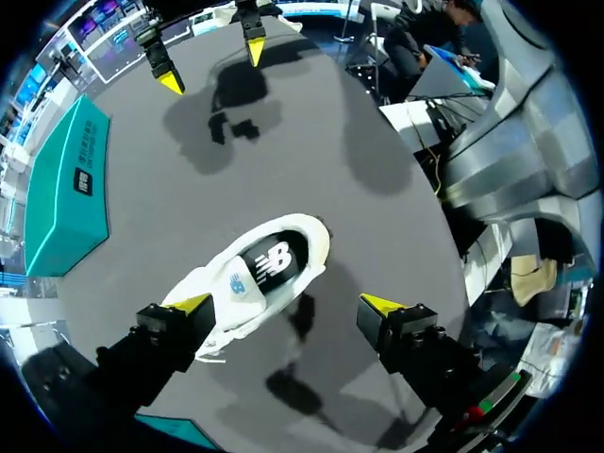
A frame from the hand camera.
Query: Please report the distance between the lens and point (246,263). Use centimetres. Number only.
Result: 23.9
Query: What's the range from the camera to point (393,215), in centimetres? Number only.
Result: 29.9
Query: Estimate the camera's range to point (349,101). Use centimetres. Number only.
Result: 33.8
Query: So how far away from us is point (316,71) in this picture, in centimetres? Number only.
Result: 35.1
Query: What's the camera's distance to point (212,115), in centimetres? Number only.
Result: 31.7
